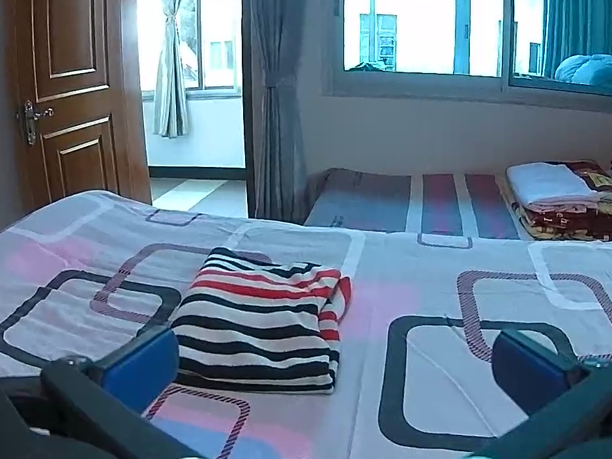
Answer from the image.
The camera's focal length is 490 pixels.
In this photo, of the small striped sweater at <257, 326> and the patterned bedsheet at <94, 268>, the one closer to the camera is the small striped sweater.
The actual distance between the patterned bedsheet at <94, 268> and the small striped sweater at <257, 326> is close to 38.9 cm.
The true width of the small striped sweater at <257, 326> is 20.7 cm.
